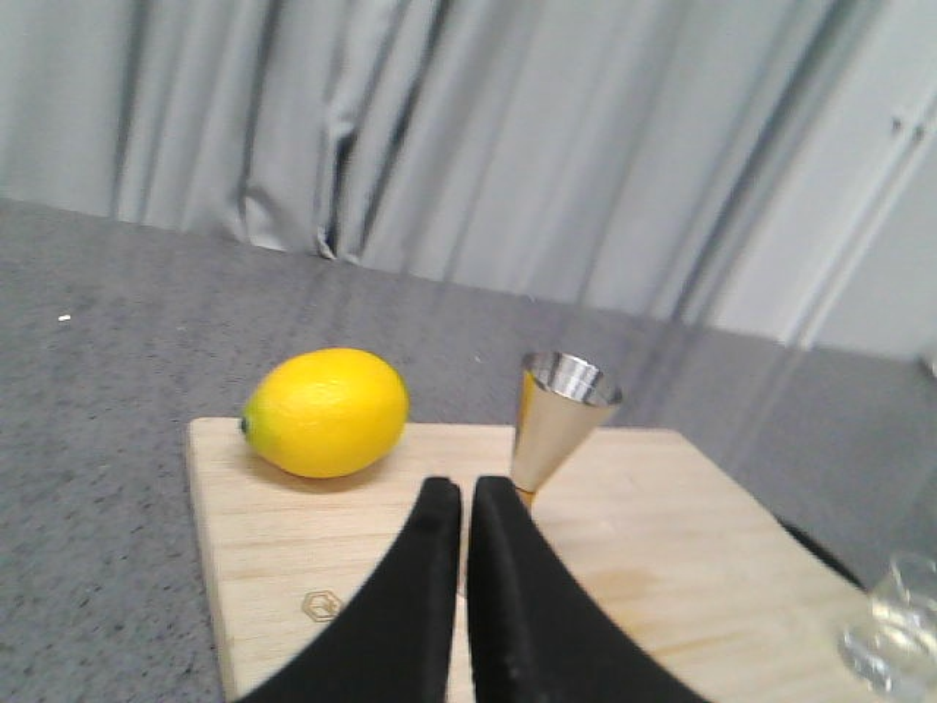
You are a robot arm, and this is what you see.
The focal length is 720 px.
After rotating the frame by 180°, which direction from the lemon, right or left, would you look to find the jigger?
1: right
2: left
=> 2
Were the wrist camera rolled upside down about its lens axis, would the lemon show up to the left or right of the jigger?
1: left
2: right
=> 2
